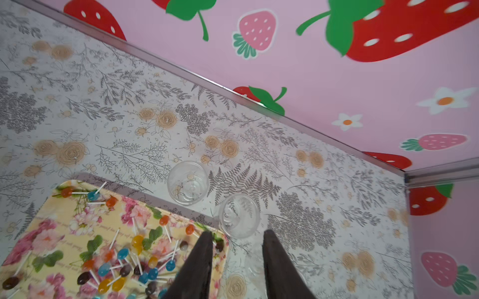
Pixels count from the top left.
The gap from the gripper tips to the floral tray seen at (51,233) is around 33.9 cm.
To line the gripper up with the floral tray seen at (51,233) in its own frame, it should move 28.9 cm to the left and 14.0 cm down.
